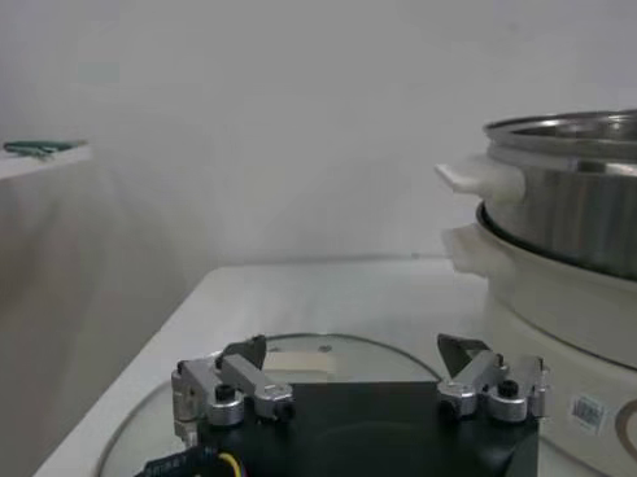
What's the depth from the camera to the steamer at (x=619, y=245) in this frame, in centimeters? Roughly 22.0 centimeters from the viewpoint.
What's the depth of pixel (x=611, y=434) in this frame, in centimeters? Roughly 24.8 centimeters from the viewpoint.
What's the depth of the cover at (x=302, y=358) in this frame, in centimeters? Roughly 42.7 centimeters from the viewpoint.
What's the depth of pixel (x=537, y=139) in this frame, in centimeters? Roughly 25.1 centimeters from the viewpoint.
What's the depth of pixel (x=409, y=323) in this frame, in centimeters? Roughly 48.7 centimeters from the viewpoint.
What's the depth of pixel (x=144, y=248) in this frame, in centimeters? Roughly 72.6 centimeters from the viewpoint.
